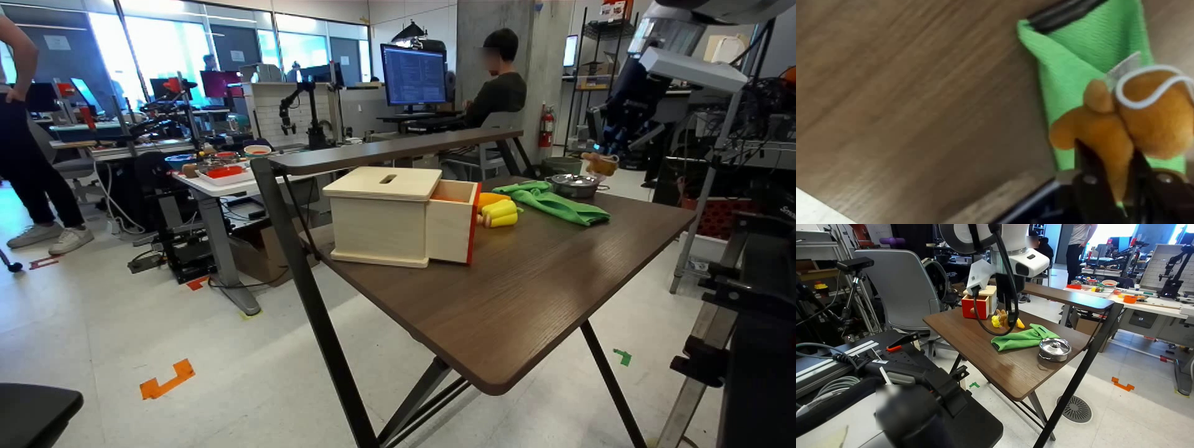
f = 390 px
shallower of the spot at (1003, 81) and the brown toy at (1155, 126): The brown toy at (1155, 126)
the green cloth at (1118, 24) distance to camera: 24.0 centimetres
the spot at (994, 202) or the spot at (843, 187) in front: The spot at (994, 202)
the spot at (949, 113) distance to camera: 26.3 centimetres
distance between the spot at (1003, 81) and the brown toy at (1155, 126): 13.1 centimetres
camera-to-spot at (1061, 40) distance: 24.2 centimetres
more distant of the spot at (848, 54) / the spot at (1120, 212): The spot at (848, 54)
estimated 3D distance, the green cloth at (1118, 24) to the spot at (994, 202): 16.9 centimetres
